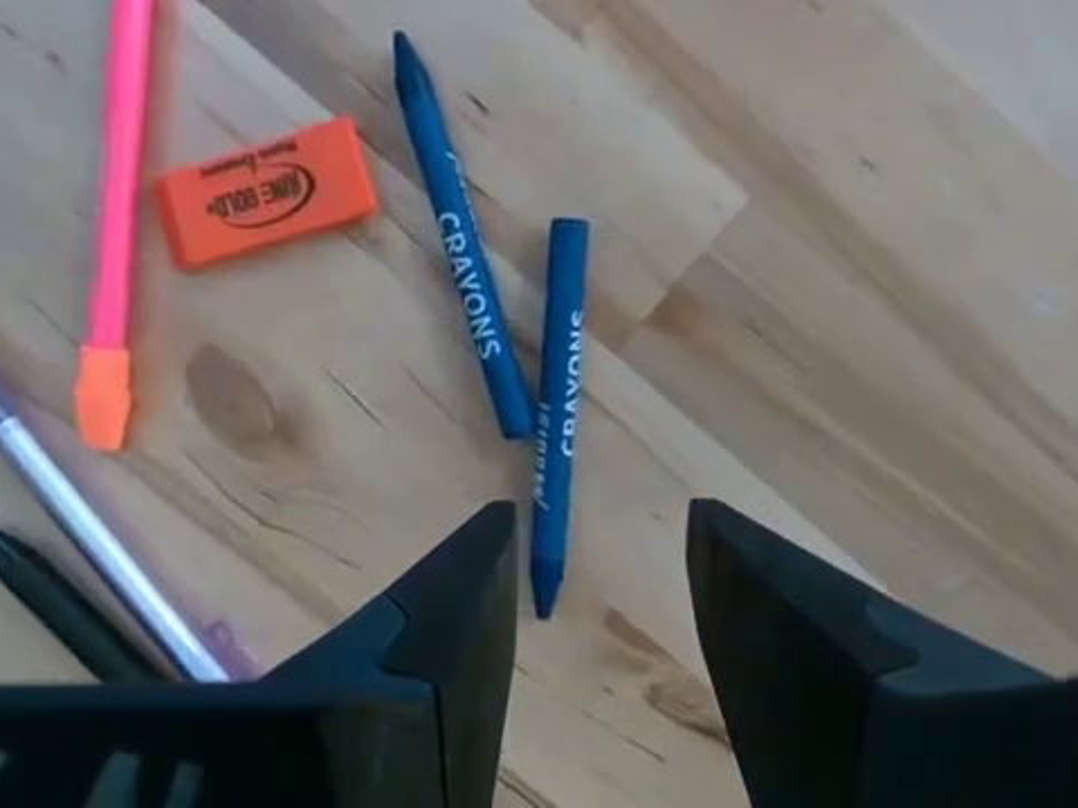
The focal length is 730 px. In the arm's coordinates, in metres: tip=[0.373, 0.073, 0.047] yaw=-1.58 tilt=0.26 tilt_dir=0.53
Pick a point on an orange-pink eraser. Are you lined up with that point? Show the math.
Orange-pink eraser: at (266, 191)
Going straight down, the gripper lands at: (622, 454)
Offset right in the picture ≈ -0.078 m
Offset up in the picture ≈ 0.058 m
Picture right, in the arm's axes = (cos(yaw), sin(yaw)) = (cos(-1.58), sin(-1.58)) = (-0.009, -1.000)
Picture up, in the arm's axes = (-sin(yaw), cos(yaw)) = (1.000, -0.009)
Move = offset right × picture right + offset up × picture up = -0.078 × (-0.009, -1.000) + 0.058 × (1.000, -0.009) = (0.059, 0.077) m
New position = tip + move = (0.373, 0.073) + (0.059, 0.077) = (0.432, 0.150) m
Distance to move = √(0.059² + 0.077²) = 0.097 m
Lined up (within 0.02 m)? 0.097 ≥ 0.02, so no
